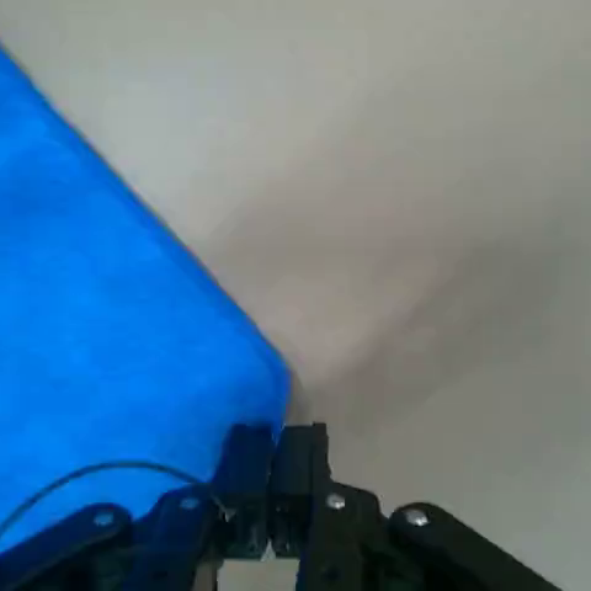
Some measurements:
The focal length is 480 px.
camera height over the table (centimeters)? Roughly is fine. 16 cm
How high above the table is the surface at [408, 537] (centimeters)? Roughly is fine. 8 cm
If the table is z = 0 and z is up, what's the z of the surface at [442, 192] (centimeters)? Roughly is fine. 0 cm
